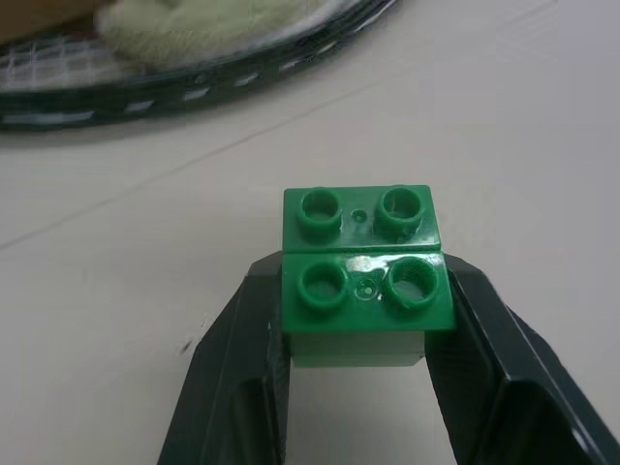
What's the distance from my viewpoint to the green cube located at (x=366, y=275)? Answer in a sentence.
In camera coordinates, the green cube located at (x=366, y=275) has a depth of 7.5 centimeters.

Which is further into the scene, pixel (x=200, y=358) or pixel (x=69, y=210)? Answer in a sentence.
Looking at pixel (x=200, y=358) and pixel (x=69, y=210), the one further back is pixel (x=69, y=210).

What's the range from the camera to pixel (x=136, y=56)? Tell me briefly.
The distance between the lens and pixel (x=136, y=56) is 19.0 centimeters.

Report the depth value at pixel (x=348, y=244). Tell me briefly.
The distance between the lens and pixel (x=348, y=244) is 7.9 centimeters.

Tell me the distance between the camera and pixel (x=379, y=242). Tell me briefly.
The distance between the lens and pixel (x=379, y=242) is 7.9 centimeters.

For this photo, is pixel (x=557, y=387) or pixel (x=321, y=361) closer to the camera? Answer in a sentence.
Looking at pixel (x=557, y=387) and pixel (x=321, y=361), the camera sits closer to pixel (x=557, y=387).

